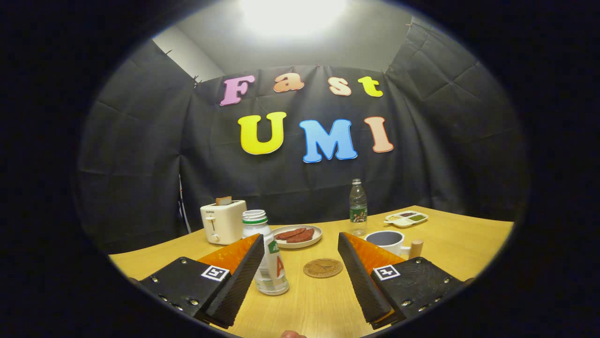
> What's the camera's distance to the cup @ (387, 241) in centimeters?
23.6 centimetres
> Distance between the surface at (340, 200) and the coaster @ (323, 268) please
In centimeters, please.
64.4 centimetres
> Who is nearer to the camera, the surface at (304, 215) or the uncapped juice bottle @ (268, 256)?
The uncapped juice bottle @ (268, 256)
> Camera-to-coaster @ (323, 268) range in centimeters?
25.6 centimetres
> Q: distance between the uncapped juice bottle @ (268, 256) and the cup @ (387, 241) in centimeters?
21.6 centimetres
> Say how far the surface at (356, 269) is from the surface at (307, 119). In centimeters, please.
97.5 centimetres
